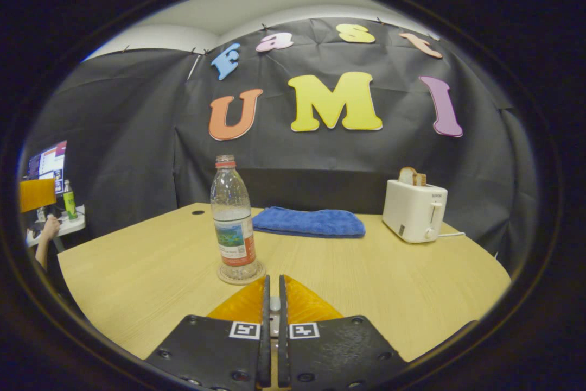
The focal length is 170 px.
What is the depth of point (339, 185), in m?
0.643
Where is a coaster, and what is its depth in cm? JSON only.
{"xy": [223, 277], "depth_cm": 27.1}
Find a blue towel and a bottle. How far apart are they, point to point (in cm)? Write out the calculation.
Blue towel: at (330, 223), depth ≈ 51.1 cm
Bottle: at (230, 207), depth ≈ 23.7 cm
Difference across the image ≈ 23.7 cm
Depth difference = 51.1 - 23.7 = 27.4 cm
Distance = sqrt(difference across the image^2 + depth difference^2) = sqrt(23.7^2 + 27.4^2) = 36.2 cm
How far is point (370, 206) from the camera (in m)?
0.617
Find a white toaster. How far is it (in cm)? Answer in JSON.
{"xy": [414, 202], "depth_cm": 34.4}
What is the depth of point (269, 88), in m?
0.693
